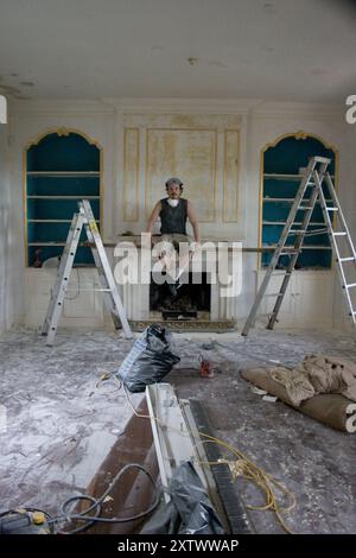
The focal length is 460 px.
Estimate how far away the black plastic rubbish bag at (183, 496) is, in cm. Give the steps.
Endpoints: (140, 530), (224, 530)
Actual size ≈ 32.4 cm
Size in pixels = 224 - 140 = 84 px
Distance from the camera = focal length · actual size / size in pixels = 460 · 32.4 / 84 = 177.4 cm
